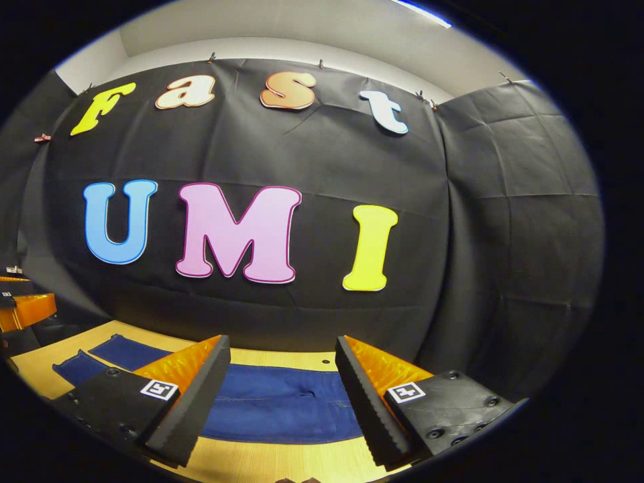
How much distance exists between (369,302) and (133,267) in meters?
0.766

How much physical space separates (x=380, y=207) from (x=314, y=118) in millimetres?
401

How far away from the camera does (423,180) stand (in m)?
0.744

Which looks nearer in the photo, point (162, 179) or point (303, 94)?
point (162, 179)

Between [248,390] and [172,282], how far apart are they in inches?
16.15

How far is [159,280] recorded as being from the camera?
0.473 m

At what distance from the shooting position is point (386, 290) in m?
0.715

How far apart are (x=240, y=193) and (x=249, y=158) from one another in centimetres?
12.4

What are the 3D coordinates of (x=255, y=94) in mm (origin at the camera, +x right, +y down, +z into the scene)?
(-196, -587, 554)

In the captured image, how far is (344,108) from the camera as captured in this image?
25.26 inches

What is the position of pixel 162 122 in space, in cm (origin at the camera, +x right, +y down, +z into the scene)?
(-49.4, -46.0, 44.9)

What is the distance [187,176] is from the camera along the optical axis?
483mm

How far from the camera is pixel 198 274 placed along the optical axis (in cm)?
50.2

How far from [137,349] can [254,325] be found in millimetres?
409

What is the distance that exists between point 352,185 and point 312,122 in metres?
0.275

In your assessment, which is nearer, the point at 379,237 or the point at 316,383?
the point at 316,383

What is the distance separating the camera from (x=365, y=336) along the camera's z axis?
0.733 m

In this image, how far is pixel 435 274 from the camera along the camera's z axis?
79.6 cm

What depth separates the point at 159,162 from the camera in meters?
0.454

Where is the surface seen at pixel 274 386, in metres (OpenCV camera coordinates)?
(-0.109, 0.459, 0.459)
